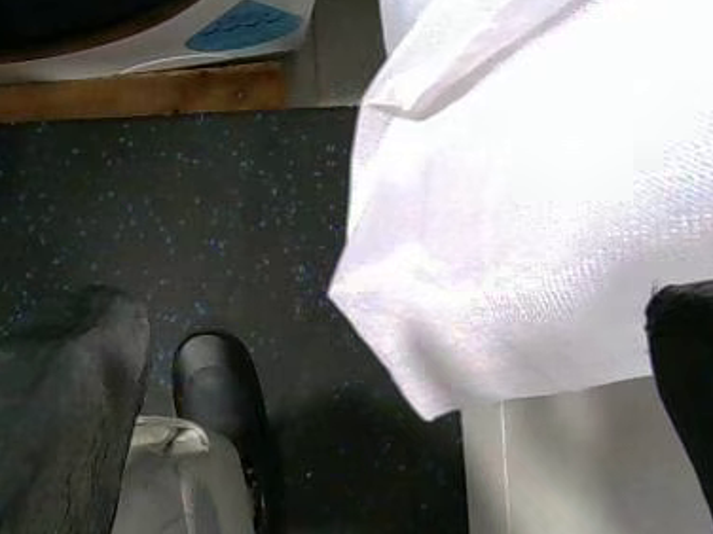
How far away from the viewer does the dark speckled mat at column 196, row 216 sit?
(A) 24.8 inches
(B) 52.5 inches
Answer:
(A) 24.8 inches
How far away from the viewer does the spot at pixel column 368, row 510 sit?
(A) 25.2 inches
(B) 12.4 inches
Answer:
(A) 25.2 inches
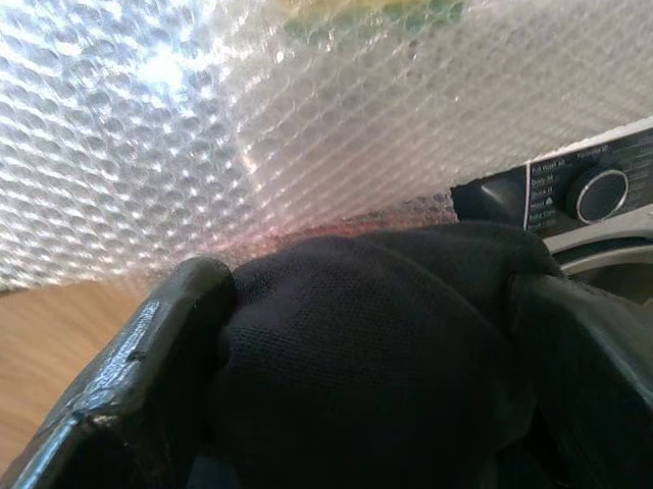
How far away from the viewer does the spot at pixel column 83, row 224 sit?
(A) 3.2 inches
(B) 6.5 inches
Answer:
(B) 6.5 inches
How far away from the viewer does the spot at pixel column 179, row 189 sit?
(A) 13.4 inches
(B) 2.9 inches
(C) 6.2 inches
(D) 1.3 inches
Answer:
(C) 6.2 inches
